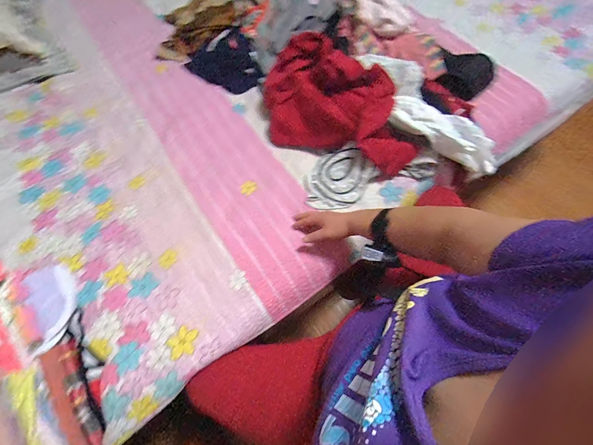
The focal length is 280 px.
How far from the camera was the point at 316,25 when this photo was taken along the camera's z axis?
82.5 cm

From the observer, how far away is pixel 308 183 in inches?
27.86

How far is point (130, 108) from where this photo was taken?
32.57 inches

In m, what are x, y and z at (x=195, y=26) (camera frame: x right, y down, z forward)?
(-0.324, -0.627, 0.909)

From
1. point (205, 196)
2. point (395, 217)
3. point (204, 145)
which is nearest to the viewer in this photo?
point (395, 217)

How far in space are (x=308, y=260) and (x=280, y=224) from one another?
0.106m

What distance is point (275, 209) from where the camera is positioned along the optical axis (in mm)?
687

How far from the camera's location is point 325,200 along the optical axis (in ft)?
2.274

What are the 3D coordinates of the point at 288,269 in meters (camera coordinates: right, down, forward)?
(-0.017, 0.106, 0.639)

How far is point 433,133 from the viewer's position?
64.2cm

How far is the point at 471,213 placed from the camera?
42.3 centimetres

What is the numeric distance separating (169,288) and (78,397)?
0.228 meters

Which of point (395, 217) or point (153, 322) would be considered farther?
point (153, 322)

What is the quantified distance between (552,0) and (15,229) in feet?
4.317

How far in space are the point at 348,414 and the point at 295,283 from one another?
0.355 m

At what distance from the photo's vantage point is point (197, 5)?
0.920 meters

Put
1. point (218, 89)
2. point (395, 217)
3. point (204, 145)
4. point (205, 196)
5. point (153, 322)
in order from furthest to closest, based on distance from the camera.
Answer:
point (218, 89)
point (204, 145)
point (205, 196)
point (153, 322)
point (395, 217)

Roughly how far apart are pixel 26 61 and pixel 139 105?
1.299ft

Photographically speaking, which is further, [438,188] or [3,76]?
[3,76]

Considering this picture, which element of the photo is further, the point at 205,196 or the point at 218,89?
the point at 218,89

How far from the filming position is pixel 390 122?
0.664m

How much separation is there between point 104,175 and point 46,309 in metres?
0.340

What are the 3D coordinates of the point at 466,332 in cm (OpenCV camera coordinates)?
(15.5, 10.0, 25.8)
